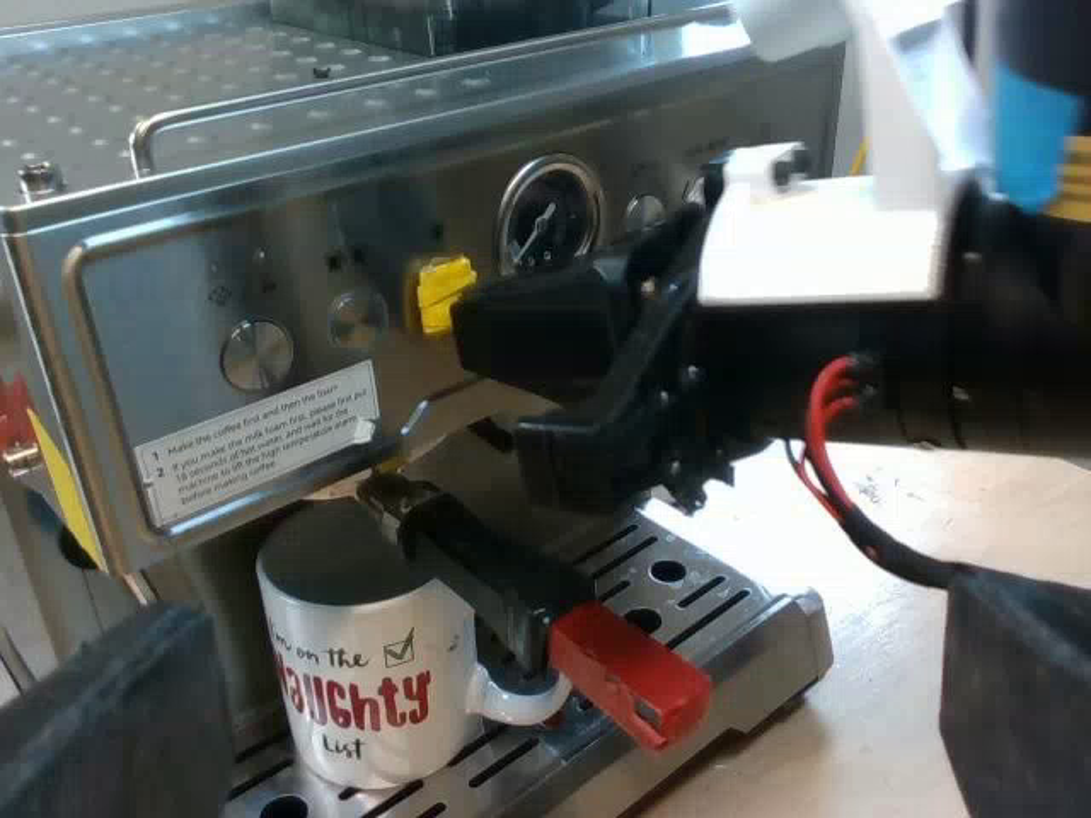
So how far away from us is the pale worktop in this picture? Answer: 20.6 inches.
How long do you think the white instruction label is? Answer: 2.8 inches.
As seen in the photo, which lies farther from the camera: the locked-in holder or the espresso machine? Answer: The locked-in holder.
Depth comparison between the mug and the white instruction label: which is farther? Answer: The mug.
